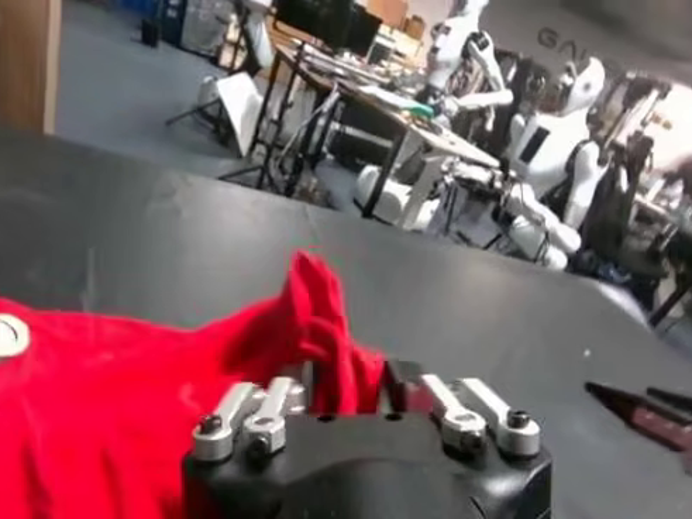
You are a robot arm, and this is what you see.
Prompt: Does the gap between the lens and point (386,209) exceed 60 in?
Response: yes

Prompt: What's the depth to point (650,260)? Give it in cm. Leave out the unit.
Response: 305.0

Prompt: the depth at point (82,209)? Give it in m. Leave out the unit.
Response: 0.434

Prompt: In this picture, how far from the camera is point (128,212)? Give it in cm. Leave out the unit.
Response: 46.1

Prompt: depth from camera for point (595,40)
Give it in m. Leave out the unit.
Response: 6.246

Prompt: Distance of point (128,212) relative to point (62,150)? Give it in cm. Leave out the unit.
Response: 14.0

